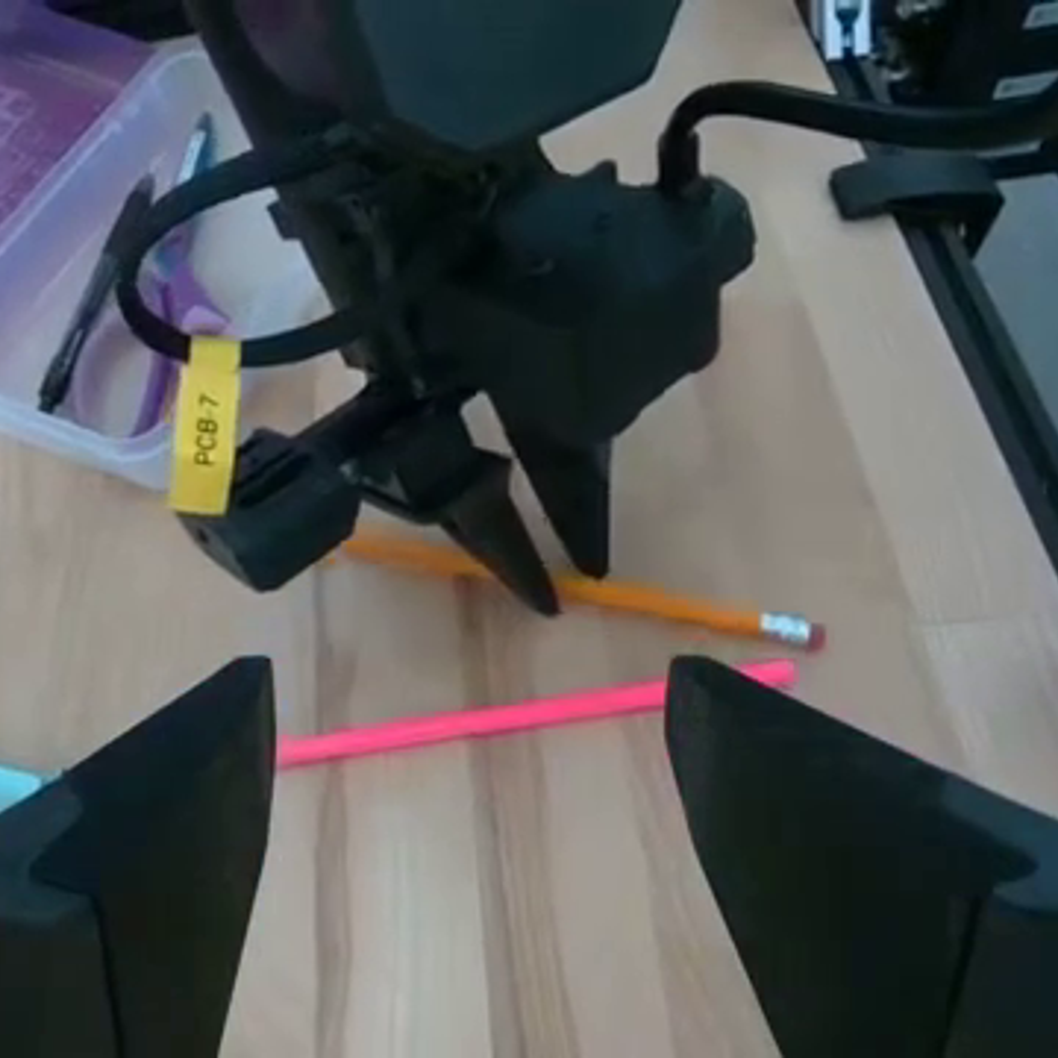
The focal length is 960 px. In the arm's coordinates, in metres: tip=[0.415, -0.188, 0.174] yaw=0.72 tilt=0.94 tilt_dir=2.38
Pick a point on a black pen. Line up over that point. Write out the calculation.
Black pen: pixel (60, 377)
Where the gripper would land: (509, 969)
Gap right in the image ≈ -0.165 m
Gap up in the image ≈ 0.222 m
Image right, in the arm's axes = (cos(yaw), sin(yaw)) = (cos(0.72), sin(0.72)) = (0.752, 0.659)
Image up, in the arm's axes = (-sin(yaw), cos(yaw)) = (-0.659, 0.752)
Move = gap right * image right + gap up * image up = -0.165 * (0.752, 0.659) + 0.222 * (-0.659, 0.752) = (-0.270, 0.058) m
Goal = tip + move = (0.415, -0.188) + (-0.270, 0.058) = (0.145, -0.130) m
Length of the move = sqrt((-0.270)^2 + 0.058^2) = 0.276 m
Lined up to begin with (within 0.02 m)? 0.276 >= 0.02, so no
